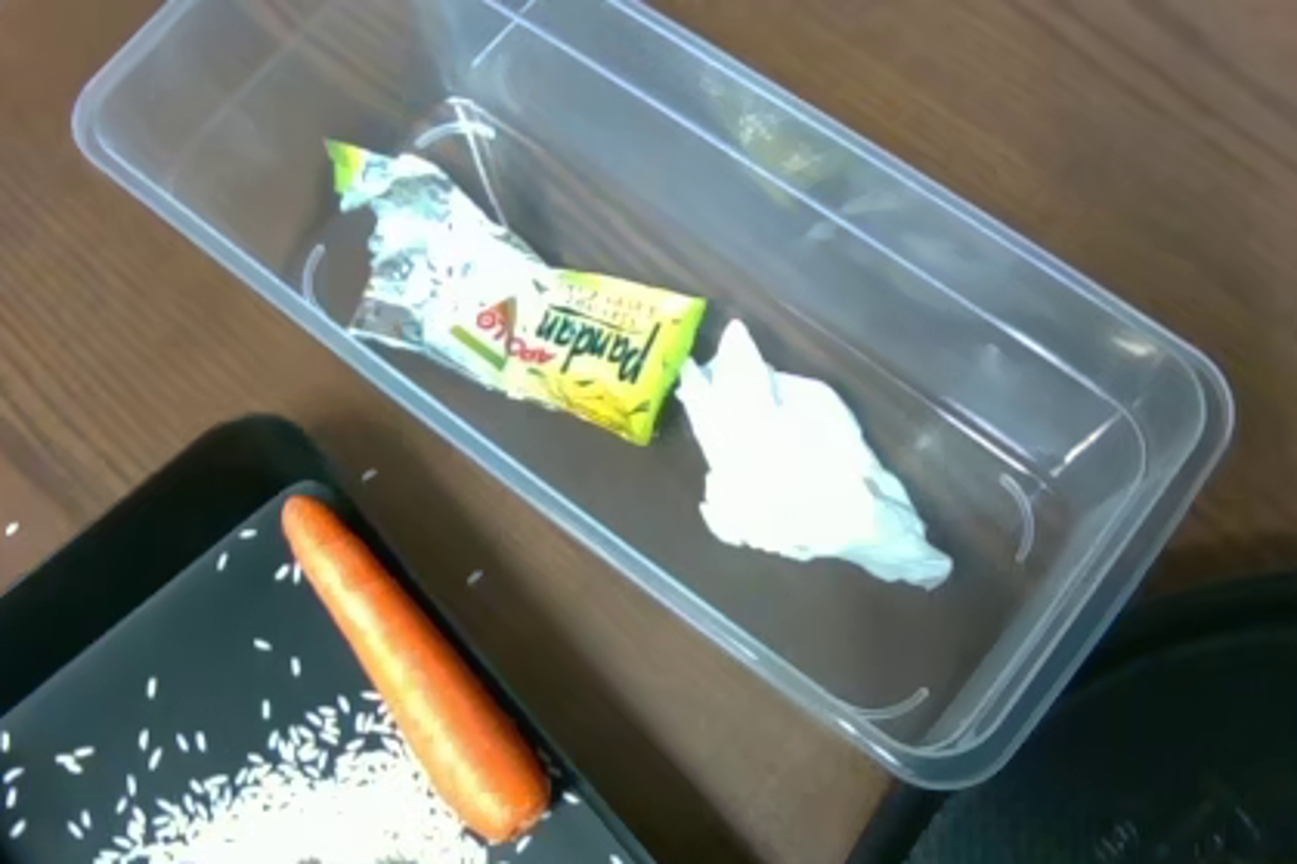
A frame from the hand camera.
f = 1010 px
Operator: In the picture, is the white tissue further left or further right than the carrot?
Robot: right
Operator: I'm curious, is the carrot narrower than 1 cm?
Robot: no
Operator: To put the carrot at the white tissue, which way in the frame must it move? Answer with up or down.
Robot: up
